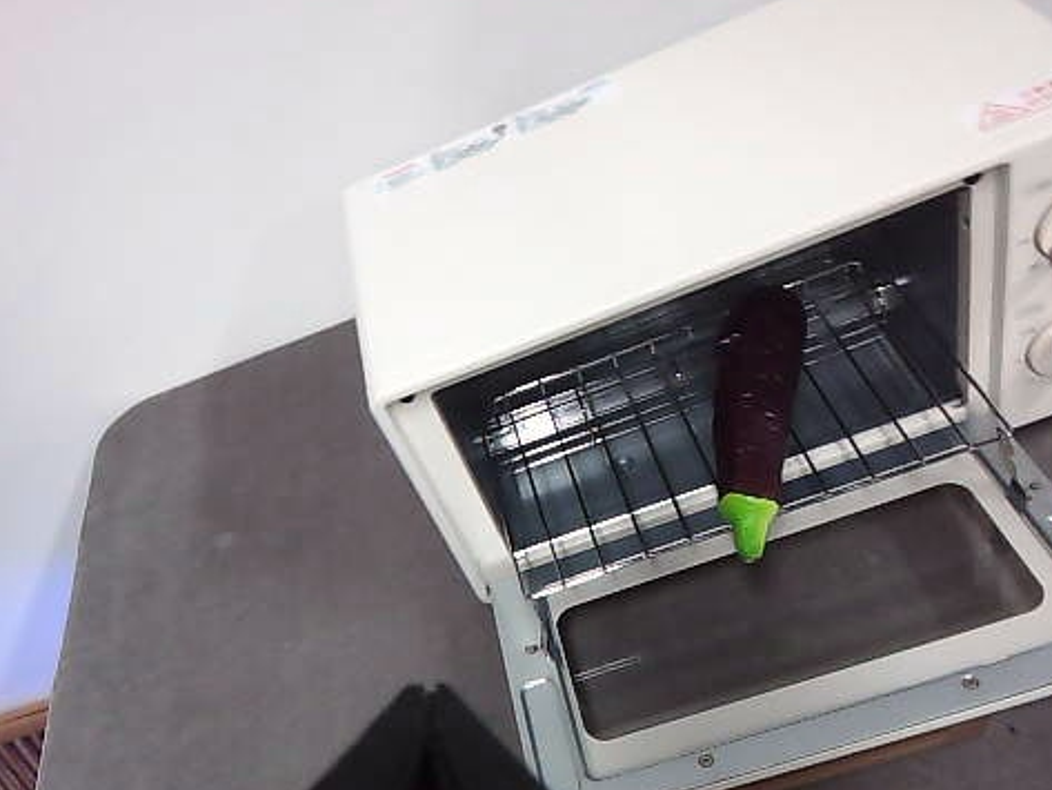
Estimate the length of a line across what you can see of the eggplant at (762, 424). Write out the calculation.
Physical span ≈ 3.6 cm
Edges: (715, 419), (788, 427)
Span in the image = √((788 − 715)² + (427 − 419)²) = 73 px
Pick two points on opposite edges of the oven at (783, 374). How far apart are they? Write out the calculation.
Physical span ≈ 39.1 cm
Edges: (689, 40), (888, 742)
Span in the image = √((888 − 689)² + (742 − 40)²) = 730 px
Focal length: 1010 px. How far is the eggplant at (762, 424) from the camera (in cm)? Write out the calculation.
Distance from the camera = focal length × physical span / span in the image = 1010 × 3.6 / 73 = 49.8 cm
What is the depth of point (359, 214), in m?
0.593
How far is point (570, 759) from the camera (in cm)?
52.8
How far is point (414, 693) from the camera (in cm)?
12.8
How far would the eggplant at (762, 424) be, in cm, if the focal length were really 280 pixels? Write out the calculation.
Distance from the camera = focal length × physical span / span in the image = 280 × 3.6 / 73 = 13.8 cm
